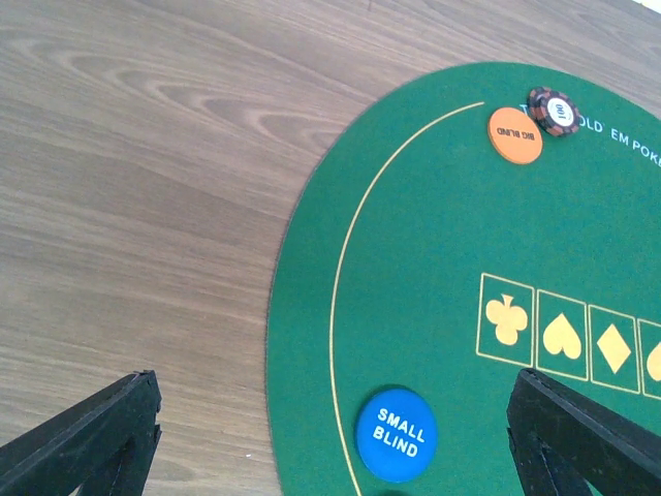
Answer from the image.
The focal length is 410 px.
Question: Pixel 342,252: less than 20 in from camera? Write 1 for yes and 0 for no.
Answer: 1

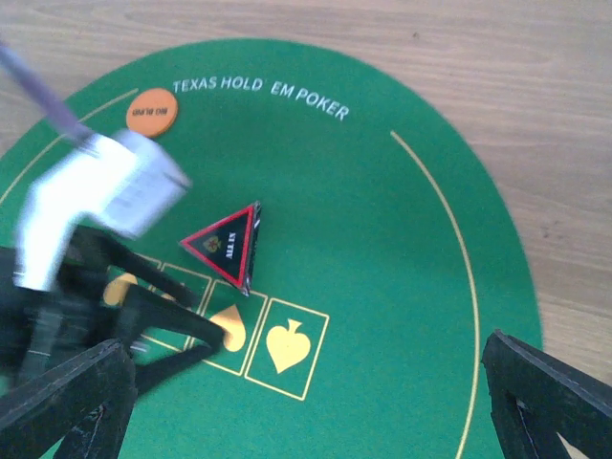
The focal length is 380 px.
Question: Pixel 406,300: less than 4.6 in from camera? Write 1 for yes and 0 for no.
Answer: 0

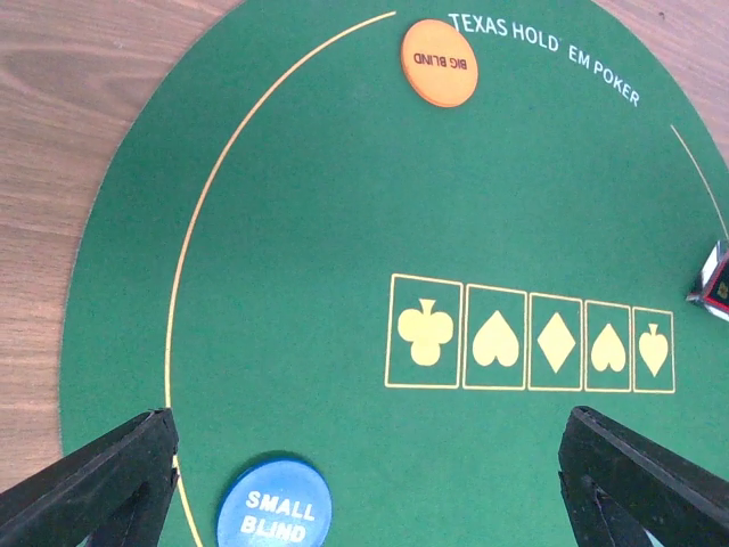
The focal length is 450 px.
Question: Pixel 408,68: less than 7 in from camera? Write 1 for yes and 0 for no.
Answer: 0

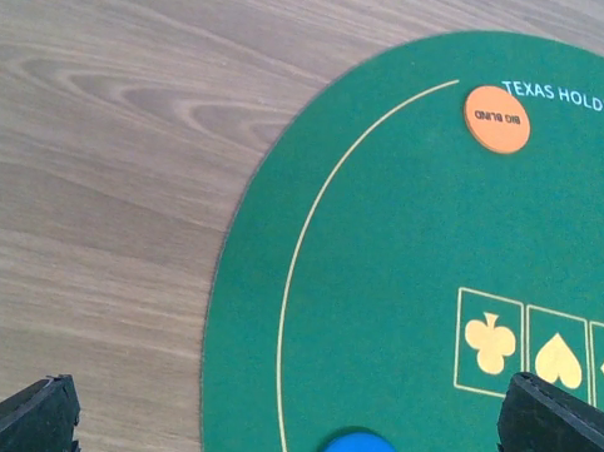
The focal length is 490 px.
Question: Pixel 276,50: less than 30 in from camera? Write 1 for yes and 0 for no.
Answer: 1

